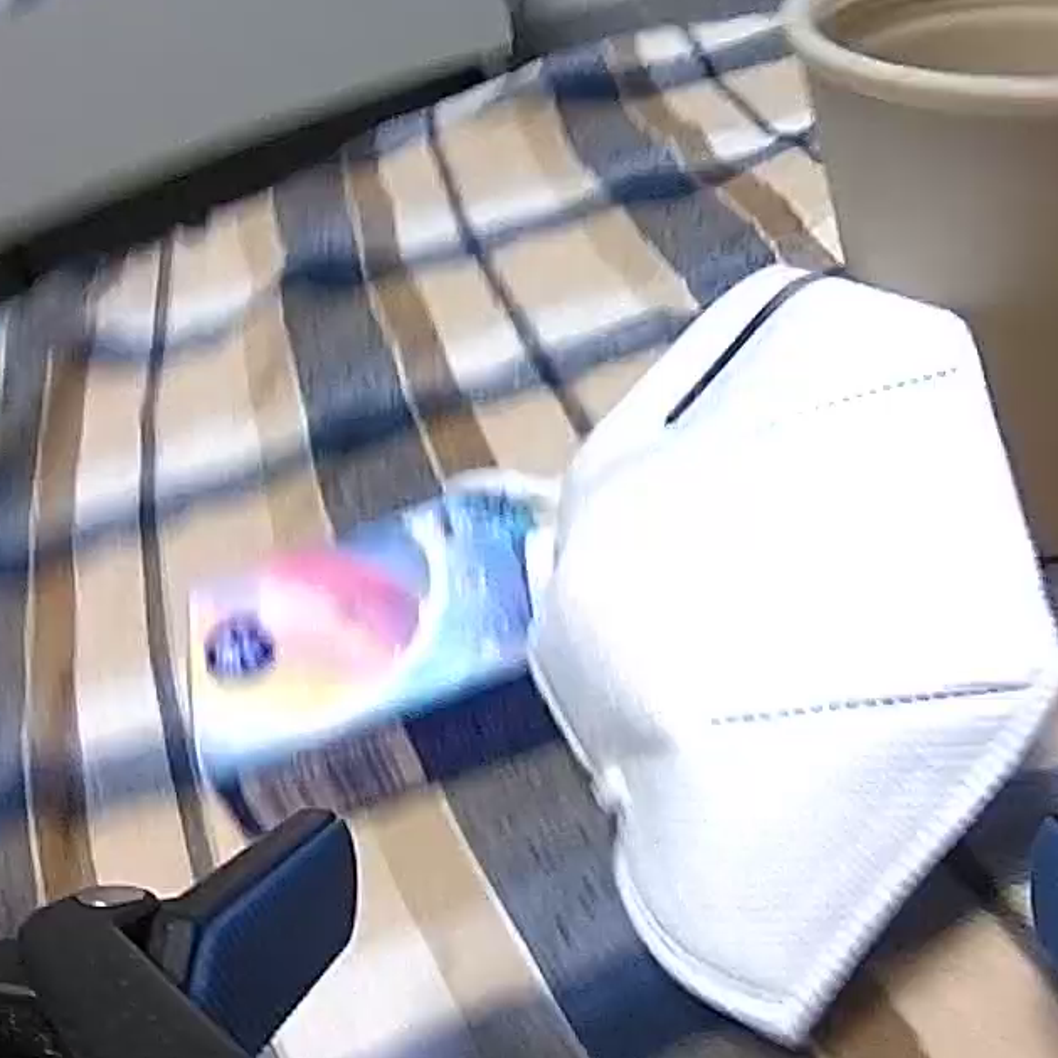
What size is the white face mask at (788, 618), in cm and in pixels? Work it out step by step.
Physical span ≈ 8.9 cm
Edge pixels: (618, 837), (980, 373)
Span in the image = √((980 - 618)² + (837 - 373)²) = 589 px
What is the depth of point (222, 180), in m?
1.42
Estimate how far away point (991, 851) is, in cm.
18.6
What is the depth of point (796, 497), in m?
0.18
